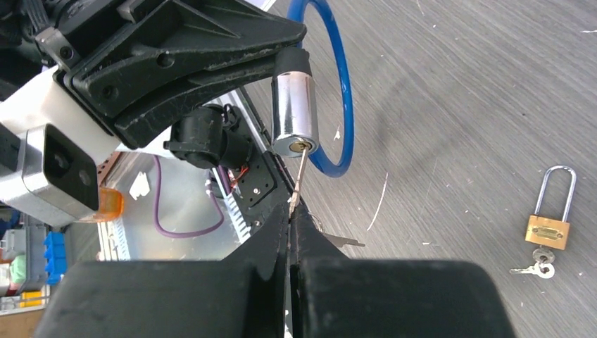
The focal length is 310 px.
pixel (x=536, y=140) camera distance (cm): 30.9
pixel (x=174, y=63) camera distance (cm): 16.3
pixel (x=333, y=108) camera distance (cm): 46.2
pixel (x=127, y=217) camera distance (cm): 76.2
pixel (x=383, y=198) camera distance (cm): 39.2
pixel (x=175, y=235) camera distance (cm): 61.7
